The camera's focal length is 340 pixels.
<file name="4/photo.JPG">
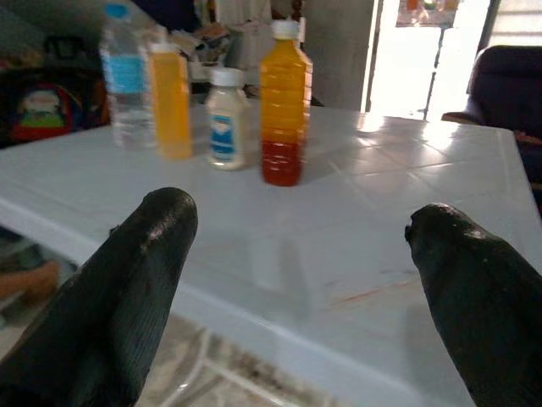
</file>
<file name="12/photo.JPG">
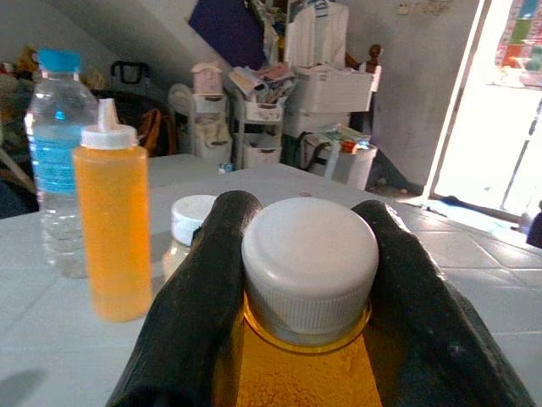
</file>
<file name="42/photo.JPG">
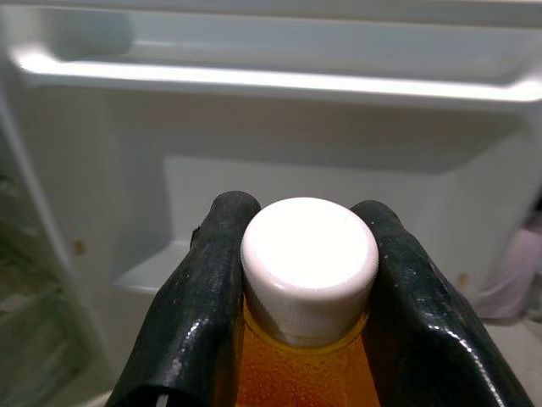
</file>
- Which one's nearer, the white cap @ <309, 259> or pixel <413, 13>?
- the white cap @ <309, 259>
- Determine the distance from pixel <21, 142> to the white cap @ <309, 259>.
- around 25.6cm
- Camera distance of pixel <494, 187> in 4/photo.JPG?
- around 45.6cm
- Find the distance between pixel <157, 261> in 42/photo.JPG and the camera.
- around 36.1cm
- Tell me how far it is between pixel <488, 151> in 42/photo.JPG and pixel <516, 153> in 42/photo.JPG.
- around 2.1cm
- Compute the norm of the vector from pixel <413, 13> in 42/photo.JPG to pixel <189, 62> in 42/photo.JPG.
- around 13.7cm
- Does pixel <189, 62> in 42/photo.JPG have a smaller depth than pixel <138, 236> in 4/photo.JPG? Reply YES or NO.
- NO
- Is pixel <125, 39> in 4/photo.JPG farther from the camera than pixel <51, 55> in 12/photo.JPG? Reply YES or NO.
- YES
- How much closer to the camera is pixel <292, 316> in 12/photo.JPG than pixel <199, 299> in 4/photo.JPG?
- 19.7cm
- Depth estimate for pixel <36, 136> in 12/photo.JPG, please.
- around 29.5cm
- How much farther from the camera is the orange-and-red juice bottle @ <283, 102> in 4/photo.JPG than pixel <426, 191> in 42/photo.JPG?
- 9.8cm
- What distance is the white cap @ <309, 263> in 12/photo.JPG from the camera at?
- around 6.4cm
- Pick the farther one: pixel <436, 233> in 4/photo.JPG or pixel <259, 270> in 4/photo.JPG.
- pixel <259, 270> in 4/photo.JPG
